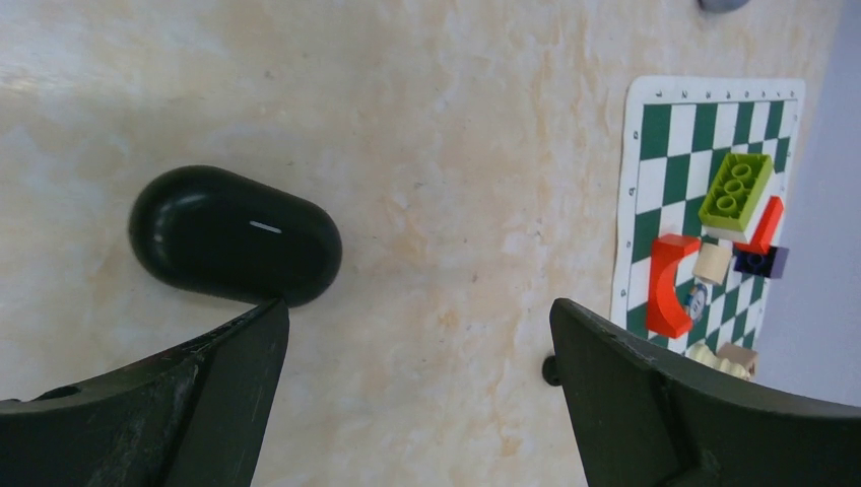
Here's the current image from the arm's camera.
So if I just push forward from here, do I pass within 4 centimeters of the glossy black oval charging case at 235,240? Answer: no
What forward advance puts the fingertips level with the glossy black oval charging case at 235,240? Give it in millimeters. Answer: About 7 millimeters, forward only.
